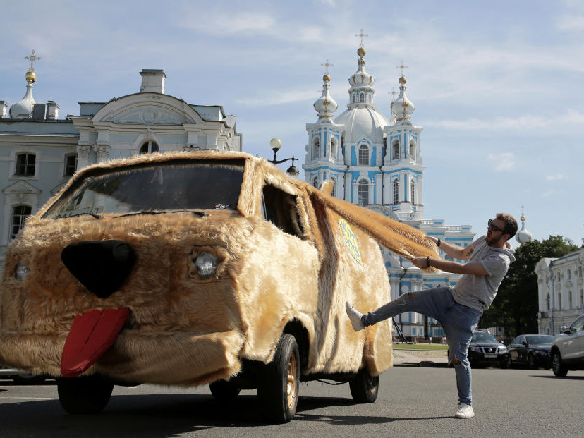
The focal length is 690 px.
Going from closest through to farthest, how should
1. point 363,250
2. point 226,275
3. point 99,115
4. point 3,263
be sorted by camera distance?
point 226,275, point 3,263, point 363,250, point 99,115

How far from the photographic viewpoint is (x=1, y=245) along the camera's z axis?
35.7m

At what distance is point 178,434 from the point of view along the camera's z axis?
4.82 m

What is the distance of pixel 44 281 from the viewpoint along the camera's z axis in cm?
496

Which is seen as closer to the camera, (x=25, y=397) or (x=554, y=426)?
(x=554, y=426)

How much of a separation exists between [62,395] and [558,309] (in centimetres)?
7740

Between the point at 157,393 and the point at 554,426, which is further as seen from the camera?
the point at 157,393

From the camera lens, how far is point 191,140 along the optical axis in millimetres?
34657

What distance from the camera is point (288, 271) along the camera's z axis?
5315 millimetres

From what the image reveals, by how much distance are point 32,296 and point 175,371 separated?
132 cm

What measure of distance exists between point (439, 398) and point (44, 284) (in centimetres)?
523

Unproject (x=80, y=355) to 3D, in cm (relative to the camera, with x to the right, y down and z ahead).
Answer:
(-138, 89, 454)

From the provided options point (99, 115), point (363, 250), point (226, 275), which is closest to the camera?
point (226, 275)

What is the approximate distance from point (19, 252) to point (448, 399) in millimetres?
5345

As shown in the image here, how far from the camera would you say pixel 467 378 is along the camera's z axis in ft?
20.3

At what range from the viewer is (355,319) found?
257 inches

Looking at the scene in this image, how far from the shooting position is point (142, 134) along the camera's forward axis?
116 ft

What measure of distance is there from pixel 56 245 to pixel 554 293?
78655mm

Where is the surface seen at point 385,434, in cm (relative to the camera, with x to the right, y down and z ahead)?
(69, 159, 508)

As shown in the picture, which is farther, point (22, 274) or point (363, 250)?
point (363, 250)

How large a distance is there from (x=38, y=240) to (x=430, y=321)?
6848cm

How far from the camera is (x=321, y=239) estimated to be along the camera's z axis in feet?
21.2

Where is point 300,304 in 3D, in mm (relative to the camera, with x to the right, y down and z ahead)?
(65, 677, 5473)
